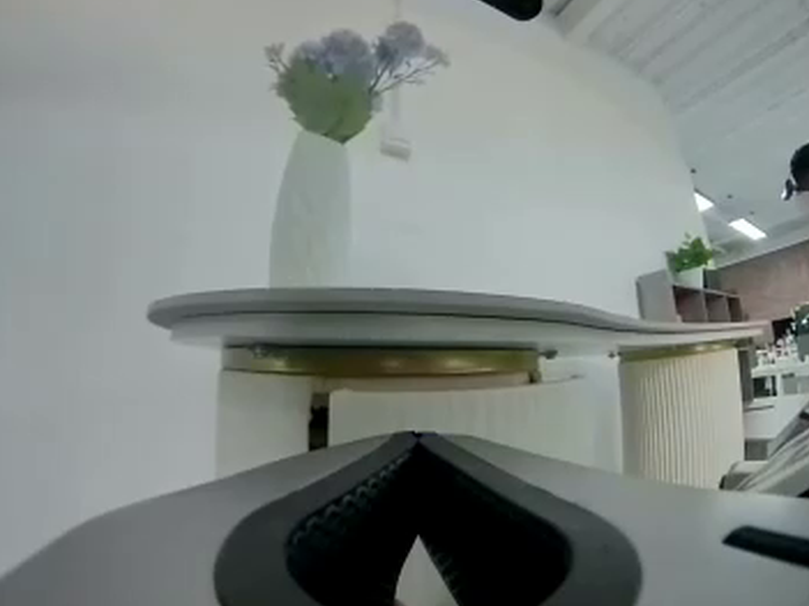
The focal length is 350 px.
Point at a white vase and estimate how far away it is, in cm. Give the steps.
Location: (312, 220)
Edge pixels: (277, 209), (349, 209)
Size in the image = 349 - 277 = 72 px
Real size: about 6.5 cm
Depth = focal length * real size / size in the image = 350 * 6.5 / 72 = 31.6 cm
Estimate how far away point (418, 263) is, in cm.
89.7
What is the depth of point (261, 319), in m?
0.193
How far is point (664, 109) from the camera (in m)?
2.097
